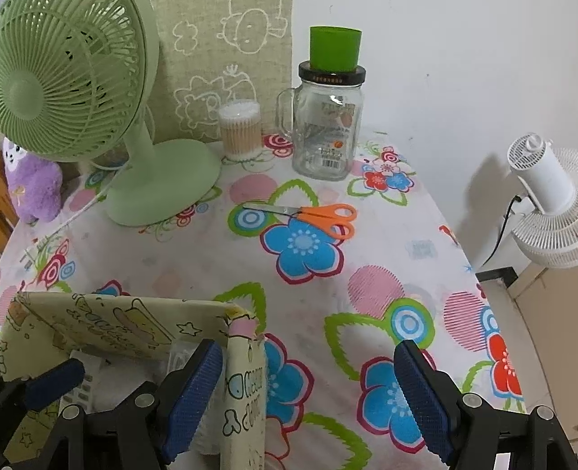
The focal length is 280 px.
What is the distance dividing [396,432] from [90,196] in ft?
1.625

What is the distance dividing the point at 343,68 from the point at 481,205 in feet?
2.023

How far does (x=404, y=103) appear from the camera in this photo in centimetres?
41.8

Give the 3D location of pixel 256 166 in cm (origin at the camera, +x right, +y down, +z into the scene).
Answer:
(-4.5, -9.4, 37.0)

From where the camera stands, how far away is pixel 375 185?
1.118 ft

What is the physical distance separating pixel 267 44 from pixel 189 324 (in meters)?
0.376

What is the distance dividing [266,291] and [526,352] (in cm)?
129.1

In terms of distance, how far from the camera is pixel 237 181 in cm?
34.8

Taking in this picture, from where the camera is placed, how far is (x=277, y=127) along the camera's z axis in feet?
1.398

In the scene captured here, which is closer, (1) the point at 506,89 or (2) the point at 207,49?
(2) the point at 207,49

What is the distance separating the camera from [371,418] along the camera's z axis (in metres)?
0.166

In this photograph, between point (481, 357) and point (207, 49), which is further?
point (207, 49)

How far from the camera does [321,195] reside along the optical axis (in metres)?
0.327

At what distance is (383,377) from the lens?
188 mm

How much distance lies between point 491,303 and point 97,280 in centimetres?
136.5

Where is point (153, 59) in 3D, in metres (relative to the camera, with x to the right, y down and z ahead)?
(-0.109, -0.143, 0.169)

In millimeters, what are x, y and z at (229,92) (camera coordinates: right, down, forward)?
(-92, -220, 377)

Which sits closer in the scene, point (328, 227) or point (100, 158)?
point (328, 227)

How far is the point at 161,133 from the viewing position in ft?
1.331

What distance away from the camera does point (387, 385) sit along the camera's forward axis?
18.3cm

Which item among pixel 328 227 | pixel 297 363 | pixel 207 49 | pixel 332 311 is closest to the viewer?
pixel 297 363

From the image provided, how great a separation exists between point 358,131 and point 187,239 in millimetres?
226

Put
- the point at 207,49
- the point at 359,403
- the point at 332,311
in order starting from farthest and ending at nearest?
the point at 207,49
the point at 332,311
the point at 359,403
